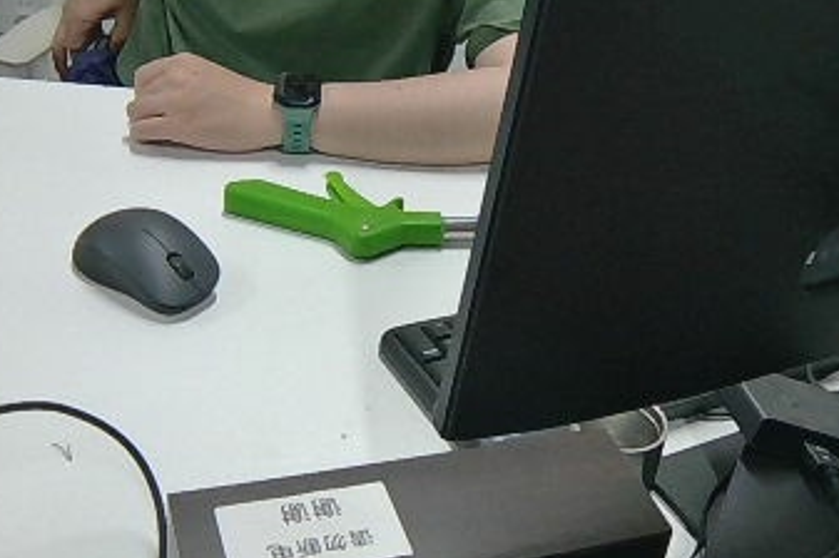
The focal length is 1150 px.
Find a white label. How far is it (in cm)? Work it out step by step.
Pixel: (324, 531)
Edges: (225, 547), (399, 518)
Span in the image = √((399 - 225)² + (547 - 518)²) = 176 px
Real span ≈ 7.8 cm
Depth = focal length · real span / span in the image = 1150 · 7.8 / 176 = 51.0 cm
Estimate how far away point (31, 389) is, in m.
0.670
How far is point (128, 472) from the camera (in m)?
0.628
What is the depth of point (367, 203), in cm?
88.6
